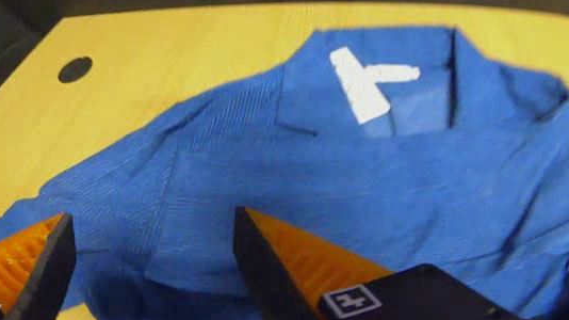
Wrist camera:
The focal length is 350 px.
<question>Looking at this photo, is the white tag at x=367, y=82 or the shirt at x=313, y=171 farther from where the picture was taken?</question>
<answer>white tag</answer>
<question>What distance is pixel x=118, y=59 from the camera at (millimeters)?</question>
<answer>396</answer>
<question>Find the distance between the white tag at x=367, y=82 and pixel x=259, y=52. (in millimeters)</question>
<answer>135</answer>
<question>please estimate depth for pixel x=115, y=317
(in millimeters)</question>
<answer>202</answer>
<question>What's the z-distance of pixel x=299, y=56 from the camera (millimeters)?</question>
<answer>356</answer>
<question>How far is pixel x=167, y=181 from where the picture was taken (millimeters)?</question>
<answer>272</answer>
